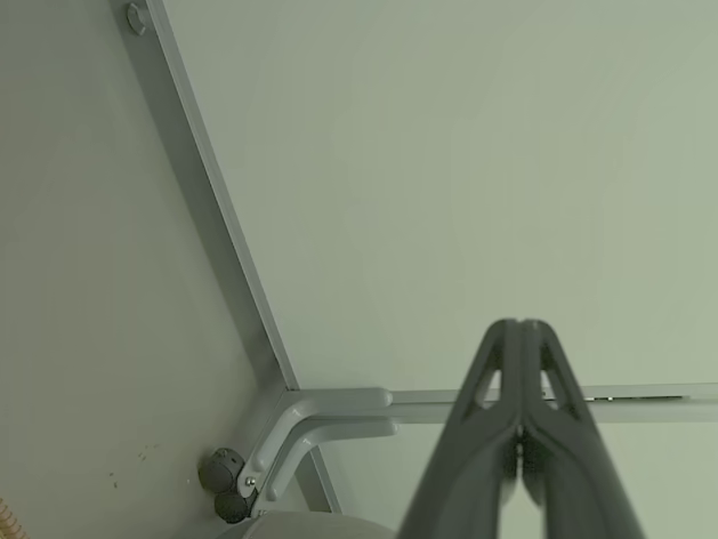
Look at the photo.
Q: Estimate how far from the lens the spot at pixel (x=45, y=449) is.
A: 25.0 inches
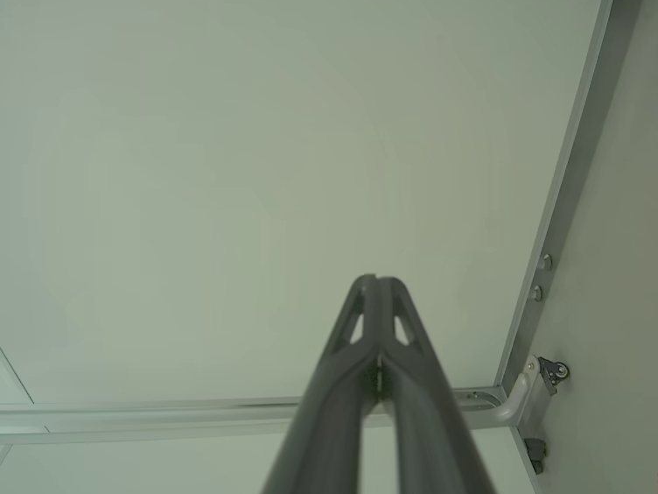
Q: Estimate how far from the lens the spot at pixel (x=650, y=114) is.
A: 24.1 inches
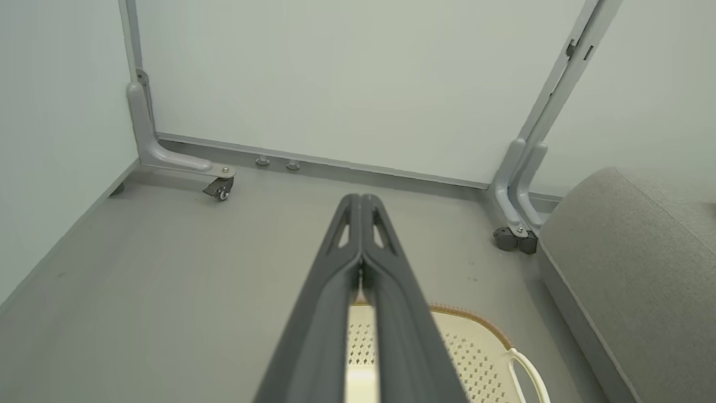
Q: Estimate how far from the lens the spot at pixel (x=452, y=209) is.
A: 38.4 inches
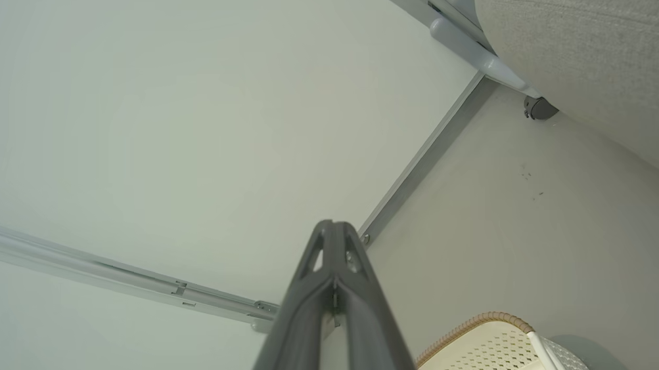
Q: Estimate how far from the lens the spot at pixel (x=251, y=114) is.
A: 29.7 inches
